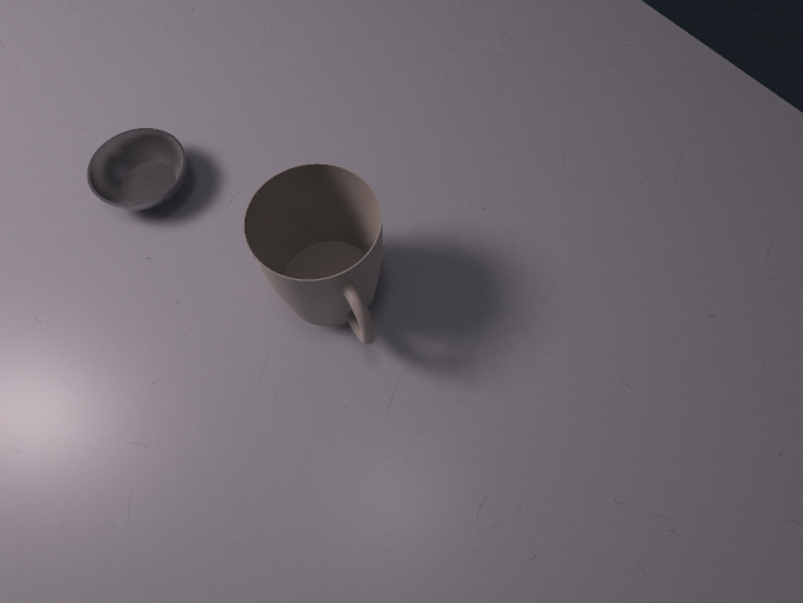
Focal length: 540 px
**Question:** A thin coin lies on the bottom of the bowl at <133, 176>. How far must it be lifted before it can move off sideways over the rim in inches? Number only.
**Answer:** 1.0

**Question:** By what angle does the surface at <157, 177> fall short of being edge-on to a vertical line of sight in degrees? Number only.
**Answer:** 90

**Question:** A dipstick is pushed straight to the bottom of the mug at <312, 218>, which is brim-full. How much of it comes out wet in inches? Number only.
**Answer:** 3.7

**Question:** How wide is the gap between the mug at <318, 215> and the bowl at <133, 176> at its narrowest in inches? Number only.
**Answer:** 4.5

